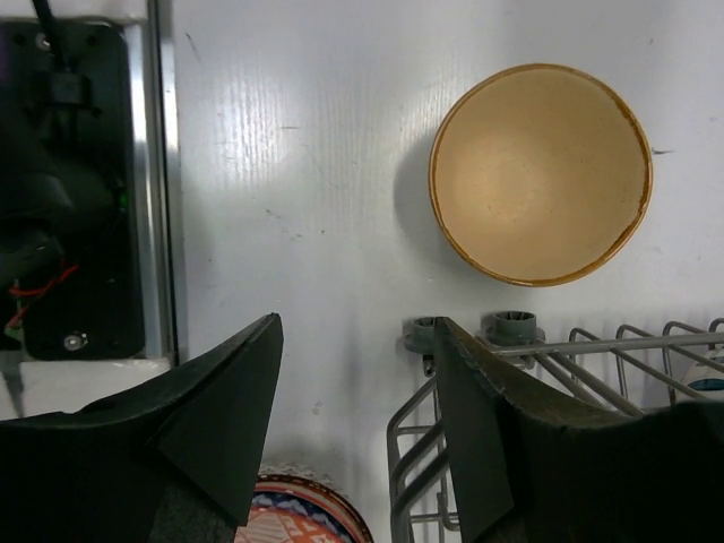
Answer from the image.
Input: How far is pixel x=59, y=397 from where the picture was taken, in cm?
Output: 28.4 cm
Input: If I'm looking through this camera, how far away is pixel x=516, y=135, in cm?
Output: 26.6 cm
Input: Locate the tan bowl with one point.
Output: x=541, y=172
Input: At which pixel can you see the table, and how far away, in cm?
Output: x=317, y=170, 28.0 cm
